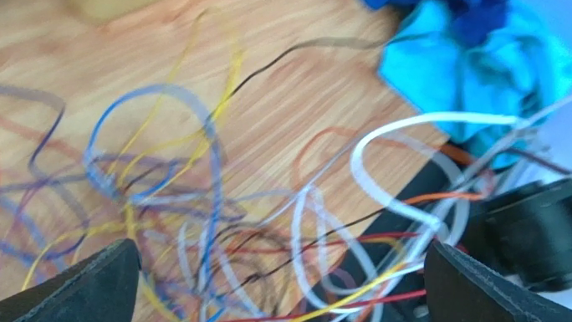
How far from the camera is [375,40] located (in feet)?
2.05

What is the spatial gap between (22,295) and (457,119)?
0.58 metres

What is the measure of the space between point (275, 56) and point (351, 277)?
0.712 ft

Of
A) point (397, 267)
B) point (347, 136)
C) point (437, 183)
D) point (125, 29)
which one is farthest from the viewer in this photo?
point (437, 183)

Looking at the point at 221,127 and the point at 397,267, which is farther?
the point at 397,267

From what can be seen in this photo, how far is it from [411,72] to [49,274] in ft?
1.46

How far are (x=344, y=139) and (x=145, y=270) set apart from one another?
0.799 feet

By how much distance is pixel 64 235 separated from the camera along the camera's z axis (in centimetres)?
34.3

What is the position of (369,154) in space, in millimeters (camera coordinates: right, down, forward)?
(82, -6, 542)

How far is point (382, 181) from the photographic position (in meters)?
0.54

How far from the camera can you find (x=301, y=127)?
503 mm

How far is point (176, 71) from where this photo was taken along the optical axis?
447mm

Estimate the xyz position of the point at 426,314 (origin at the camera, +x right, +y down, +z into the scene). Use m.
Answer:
(0.125, 0.137, 0.480)

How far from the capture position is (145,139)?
405 millimetres

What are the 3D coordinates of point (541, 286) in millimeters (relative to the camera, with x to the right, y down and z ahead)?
(207, 102, 435)

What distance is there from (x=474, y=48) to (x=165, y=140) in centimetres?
38.3

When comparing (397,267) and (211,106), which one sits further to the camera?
(397,267)

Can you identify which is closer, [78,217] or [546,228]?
[78,217]

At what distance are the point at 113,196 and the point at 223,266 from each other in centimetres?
9.4

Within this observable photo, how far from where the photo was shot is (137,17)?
1.465 ft

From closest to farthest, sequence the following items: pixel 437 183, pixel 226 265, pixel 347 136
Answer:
1. pixel 226 265
2. pixel 347 136
3. pixel 437 183

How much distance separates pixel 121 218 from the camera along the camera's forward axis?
1.213 ft

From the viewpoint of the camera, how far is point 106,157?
0.38 meters
